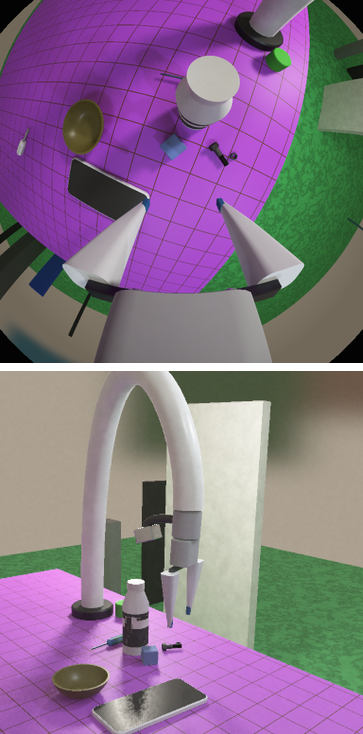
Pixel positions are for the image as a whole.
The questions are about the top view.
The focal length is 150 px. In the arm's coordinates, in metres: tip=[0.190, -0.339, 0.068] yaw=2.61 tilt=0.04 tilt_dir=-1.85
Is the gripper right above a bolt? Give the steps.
Bolt: pixel (218, 153)
Where the gripper would land: (183, 178)
Offset right in the image ≈ 0.047 m
Offset up in the image ≈ 0.039 m
Image right, in the arm's axes = (cos(yaw), sin(yaw)) = (cos(2.61), sin(2.61)) = (-0.862, 0.507)
Image up, in the arm's axes = (-sin(yaw), cos(yaw)) = (-0.507, -0.862)
Move = offset right × image right + offset up × image up = 0.047 × (-0.862, 0.507) + 0.039 × (-0.507, -0.862) = (-0.060, -0.010) m
Goal = tip + move = (0.190, -0.339) + (-0.060, -0.010) = (0.130, -0.349) m
Length of the move = √((-0.060)² + (-0.010)²) = 0.061 m
Lined up (within 0.02 m)? 0.061 ≥ 0.02, so no
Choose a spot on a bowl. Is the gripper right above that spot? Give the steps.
Bowl: pixel (83, 126)
Where the gripper would land: (183, 178)
Offset right in the image ≈ -0.164 m
Offset up in the image ≈ 0.091 m
Image right, in the arm's axes = (cos(yaw), sin(yaw)) = (cos(2.61), sin(2.61)) = (-0.862, 0.507)
Image up, in the arm's axes = (-sin(yaw), cos(yaw)) = (-0.507, -0.862)
Move = offset right × image right + offset up × image up = -0.164 × (-0.862, 0.507) + 0.091 × (-0.507, -0.862) = (0.095, -0.162) m
Goal = tip + move = (0.190, -0.339) + (0.095, -0.162) = (0.285, -0.501) m
Length of the move = √(0.095² + (-0.162)²) = 0.188 m
Lined up (within 0.02 m)? 0.188 ≥ 0.02, so no
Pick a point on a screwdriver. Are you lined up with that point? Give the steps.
Screwdriver: pixel (22, 144)
Where the gripper would land: (183, 178)
Offset right in the image ≈ -0.370 m
Offset up in the image ≈ 0.090 m
Image right, in the arm's axes = (cos(yaw), sin(yaw)) = (cos(2.61), sin(2.61)) = (-0.862, 0.507)
Image up, in the arm's axes = (-sin(yaw), cos(yaw)) = (-0.507, -0.862)
Move = offset right × image right + offset up × image up = -0.370 × (-0.862, 0.507) + 0.090 × (-0.507, -0.862) = (0.273, -0.265) m
Goal = tip + move = (0.190, -0.339) + (0.273, -0.265) = (0.463, -0.604) m
Length of the move = √(0.273² + (-0.265)²) = 0.380 m
Lined up (within 0.02 m)? 0.380 ≥ 0.02, so no
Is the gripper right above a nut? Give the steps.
Nut: pixel (231, 155)
Where the gripper would land: (183, 178)
Offset right in the image ≈ 0.068 m
Offset up in the image ≈ 0.036 m
Image right, in the arm's axes = (cos(yaw), sin(yaw)) = (cos(2.61), sin(2.61)) = (-0.862, 0.507)
Image up, in the arm's axes = (-sin(yaw), cos(yaw)) = (-0.507, -0.862)
Move = offset right × image right + offset up × image up = 0.068 × (-0.862, 0.507) + 0.036 × (-0.507, -0.862) = (-0.077, 0.003) m
Goal = tip + move = (0.190, -0.339) + (-0.077, 0.003) = (0.113, -0.336) m
Length of the move = √((-0.077)² + 0.003²) = 0.077 m
Lined up (within 0.02 m)? 0.077 ≥ 0.02, so no
